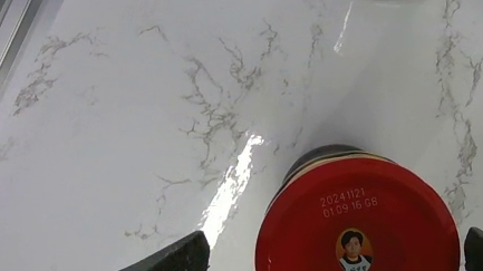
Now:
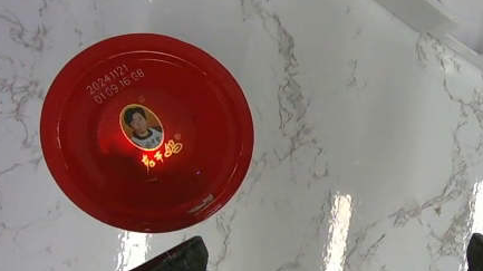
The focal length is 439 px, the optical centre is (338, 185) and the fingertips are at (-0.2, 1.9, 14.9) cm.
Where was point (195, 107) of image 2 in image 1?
[411, 250]
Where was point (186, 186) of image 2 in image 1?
out of view
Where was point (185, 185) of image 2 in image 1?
out of view
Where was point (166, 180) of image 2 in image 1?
out of view
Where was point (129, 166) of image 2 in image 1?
out of view
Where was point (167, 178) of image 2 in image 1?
out of view
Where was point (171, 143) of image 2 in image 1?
out of view
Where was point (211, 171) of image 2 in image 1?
out of view
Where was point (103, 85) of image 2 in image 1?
[336, 201]
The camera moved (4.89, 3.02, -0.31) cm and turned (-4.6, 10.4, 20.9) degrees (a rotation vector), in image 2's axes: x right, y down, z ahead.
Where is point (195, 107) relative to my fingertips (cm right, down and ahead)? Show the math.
Same point in image 1: (411, 250)
Lens distortion: small
Corrected for the turn = (411, 250) rotated by (4.6, -10.4, -20.9) degrees = (344, 199)
Shift in x = 344 - 195 = 149 px
Pixels from centre = 344 - 338 = 6 px
Depth = (focal length * move right - pixels from centre * move ahead) / shift = (439 * 4.89 - 6 * (-0.31)) / 149 = (2146.71 - (-1.86)) / 149 = 2148.57 / 149 = 14.4 cm
Right of the camera = (x - centre x) * depth / focal length = (195 - 338) * 14.4 / 439 = -4.7 cm
Down from the camera = (y - centre y) * depth / focal length = (107 - 185) * 14.4 / 439 = -2.6 cm
From the fingertips = (right, down, depth) - fingertips = (-4.7, -2.6, 14.4) - (-0.2, 1.9, 14.9) = (-4.5, -4.5, -0.5) cm
Between the fingers? no
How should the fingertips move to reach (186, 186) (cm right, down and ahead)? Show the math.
Same point in image 1: out of view, so can't triangulate
Depth by eye ~ 14.6 cm
Right of the camera = (x - centre x) * depth / focal length = (186 - 338) * 14.6 / 439 = -5.1 cm
Down from the camera = (y - centre y) * depth / focal length = (186 - 185) * 14.6 / 439 = 0.0 cm
From the fingertips = (right, down, depth) - fingertips = (-5.1, 0.0, 14.6) - (-0.2, 1.9, 14.9) = (-4.9, -1.9, -0.3) cm
Between the fingers? maybe
